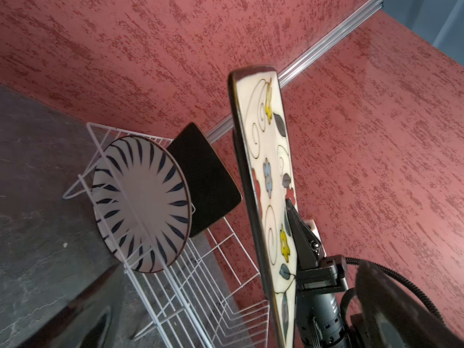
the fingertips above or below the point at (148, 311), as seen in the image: above
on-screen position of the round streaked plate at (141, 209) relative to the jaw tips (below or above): above
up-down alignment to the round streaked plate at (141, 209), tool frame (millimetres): down: 170
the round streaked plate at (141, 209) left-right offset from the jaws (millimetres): left: 155
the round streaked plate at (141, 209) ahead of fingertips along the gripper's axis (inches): 9
